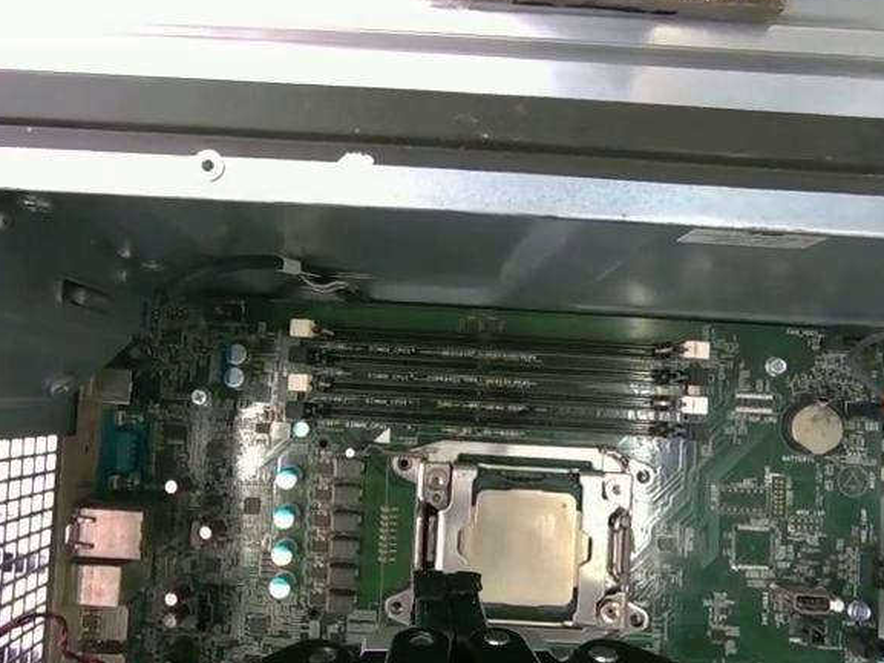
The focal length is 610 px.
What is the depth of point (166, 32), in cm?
27.1
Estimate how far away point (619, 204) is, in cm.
9.3
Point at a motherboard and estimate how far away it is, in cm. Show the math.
Pixel: (651, 483)
Endpoints: (99, 502), (878, 518)
Size in the image = √((878 − 99)² + (518 − 502)²) = 779 px
Actual size ≈ 29.7 cm
Depth = focal length × actual size ÷ size in the image = 610 × 29.7 ÷ 779 = 23.3 cm
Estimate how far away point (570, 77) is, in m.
0.27
